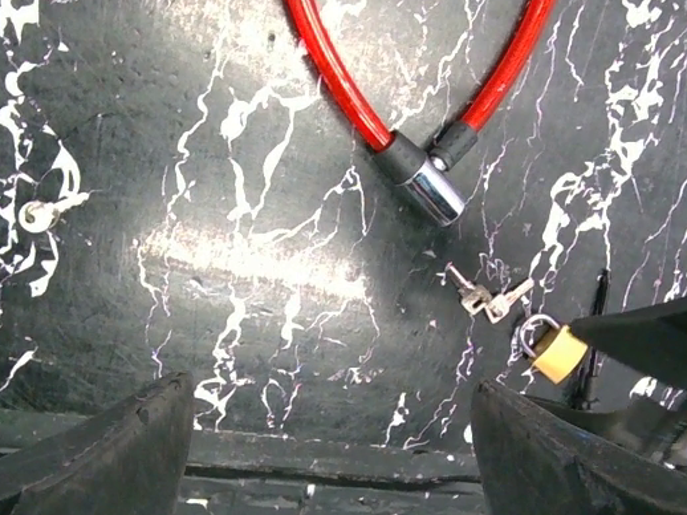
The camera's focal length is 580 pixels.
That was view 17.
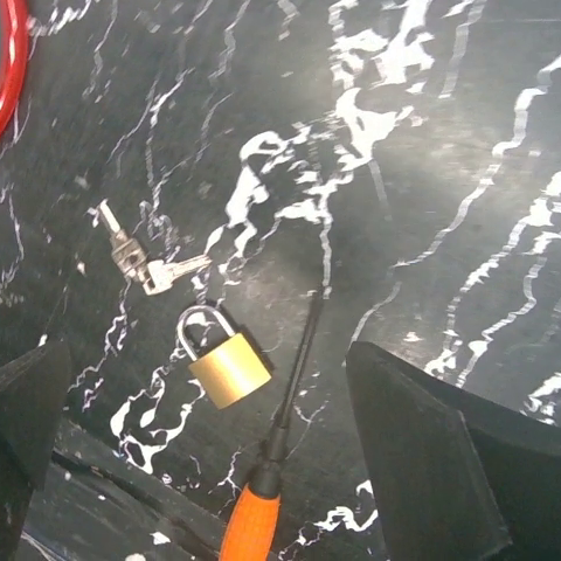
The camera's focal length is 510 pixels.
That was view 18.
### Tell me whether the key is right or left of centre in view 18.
left

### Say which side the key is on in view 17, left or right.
right

